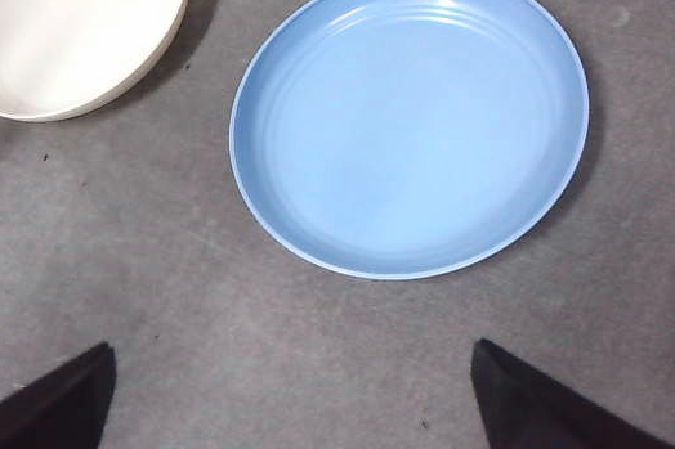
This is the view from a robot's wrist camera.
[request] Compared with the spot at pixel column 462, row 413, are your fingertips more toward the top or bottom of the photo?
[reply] Top
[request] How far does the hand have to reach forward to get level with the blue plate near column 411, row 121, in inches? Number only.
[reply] 10
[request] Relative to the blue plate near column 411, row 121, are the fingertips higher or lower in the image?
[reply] Lower
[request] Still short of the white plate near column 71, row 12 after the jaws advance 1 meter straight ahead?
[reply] No
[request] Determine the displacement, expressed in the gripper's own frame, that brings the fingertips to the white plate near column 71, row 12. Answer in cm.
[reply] 18 left, 6 up, 38 forward
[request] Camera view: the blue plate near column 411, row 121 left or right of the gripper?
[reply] right
